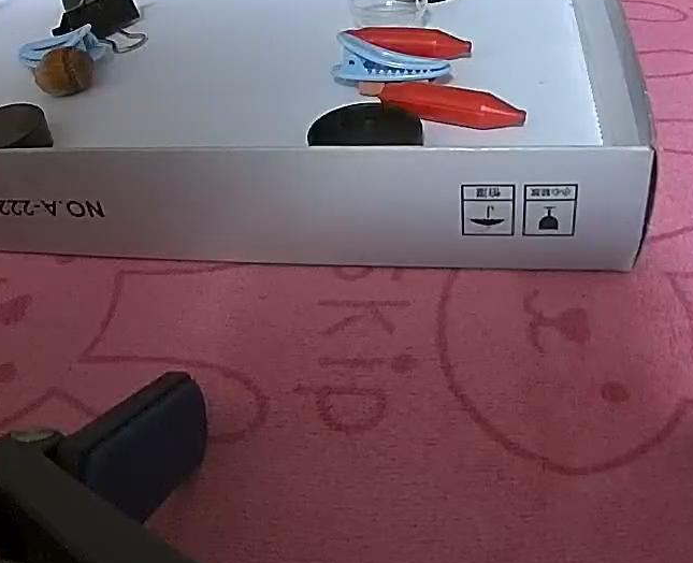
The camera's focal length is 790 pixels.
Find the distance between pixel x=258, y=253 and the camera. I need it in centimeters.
19.9 centimeters
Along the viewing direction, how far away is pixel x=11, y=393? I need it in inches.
7.0 inches
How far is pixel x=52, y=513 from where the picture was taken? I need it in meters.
0.077 meters
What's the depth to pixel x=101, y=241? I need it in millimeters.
205 millimeters
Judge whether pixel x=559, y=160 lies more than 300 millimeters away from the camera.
No
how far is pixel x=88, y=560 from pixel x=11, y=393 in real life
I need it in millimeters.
122 millimeters
